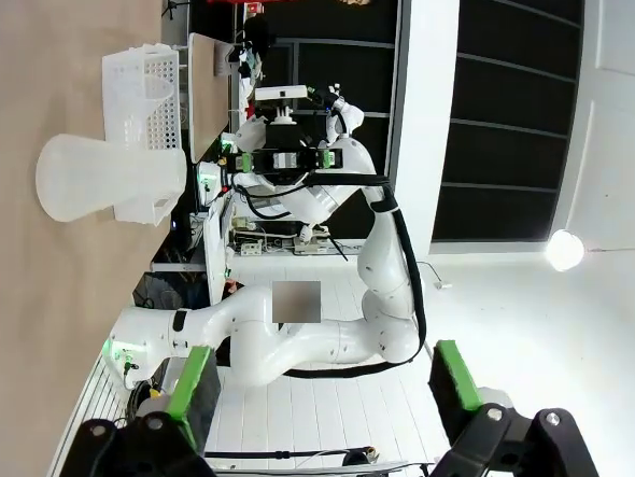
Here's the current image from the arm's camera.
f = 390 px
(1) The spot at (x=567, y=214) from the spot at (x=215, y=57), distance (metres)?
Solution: about 5.2 m
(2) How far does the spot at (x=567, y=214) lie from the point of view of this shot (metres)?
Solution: about 5.0 m
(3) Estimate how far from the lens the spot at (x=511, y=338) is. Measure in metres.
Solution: about 3.7 m
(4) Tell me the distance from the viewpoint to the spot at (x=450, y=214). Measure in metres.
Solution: about 5.2 m
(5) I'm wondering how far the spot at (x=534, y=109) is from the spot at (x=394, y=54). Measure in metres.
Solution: about 2.0 m
